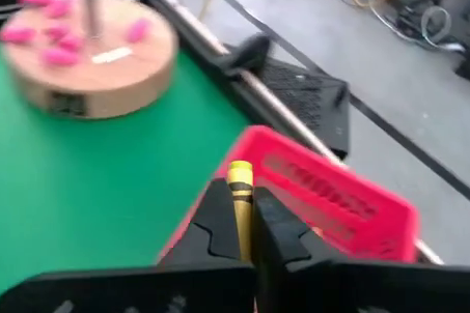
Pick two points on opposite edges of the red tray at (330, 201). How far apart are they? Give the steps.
True span ≈ 11.4 cm
Edge pixels: (230, 149), (414, 247)
Apparent span = sqrt((414 - 230)^2 + (247 - 149)^2) = 208 px
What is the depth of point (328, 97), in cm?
76.3
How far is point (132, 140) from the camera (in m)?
0.278
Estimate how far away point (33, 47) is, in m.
0.265
